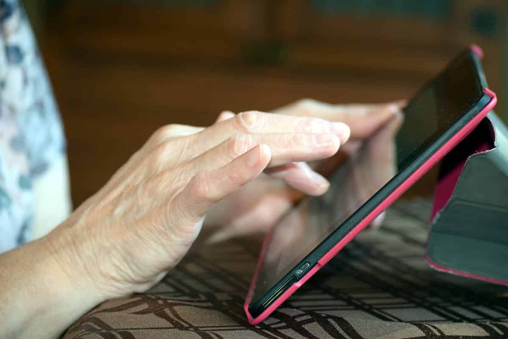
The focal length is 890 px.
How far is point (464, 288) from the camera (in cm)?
52.9
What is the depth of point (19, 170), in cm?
63.9
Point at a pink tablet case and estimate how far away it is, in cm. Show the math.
Pixel: (371, 216)
Edge pixels: (247, 317), (495, 98)
Size in the image = sqrt((495 - 247)^2 + (317 - 98)^2) = 331 px
Real size: about 16.5 cm
Depth = focal length * real size / size in the image = 890 * 16.5 / 331 = 44.4 cm
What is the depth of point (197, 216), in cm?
48.1
